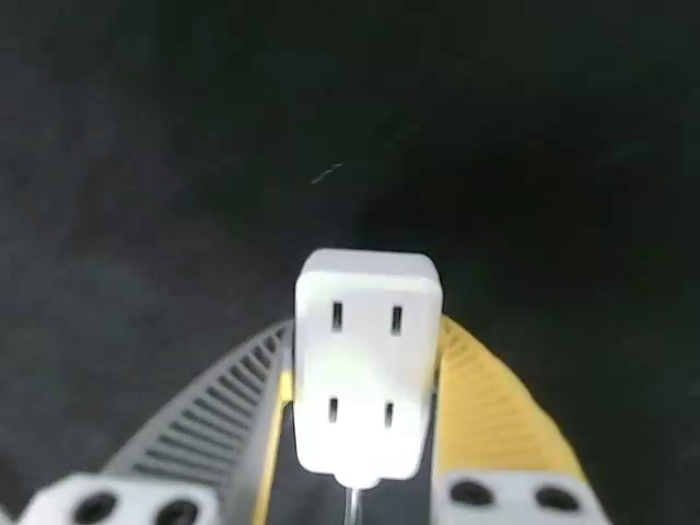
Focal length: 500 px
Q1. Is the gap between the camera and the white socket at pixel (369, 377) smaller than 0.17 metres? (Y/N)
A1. Y.

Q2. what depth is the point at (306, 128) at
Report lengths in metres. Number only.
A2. 0.13

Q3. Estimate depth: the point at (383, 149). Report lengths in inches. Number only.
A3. 5

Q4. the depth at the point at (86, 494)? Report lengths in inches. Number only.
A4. 3

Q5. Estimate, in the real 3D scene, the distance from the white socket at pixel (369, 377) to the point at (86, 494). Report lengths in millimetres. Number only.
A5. 57

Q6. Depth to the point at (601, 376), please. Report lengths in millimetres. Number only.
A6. 142

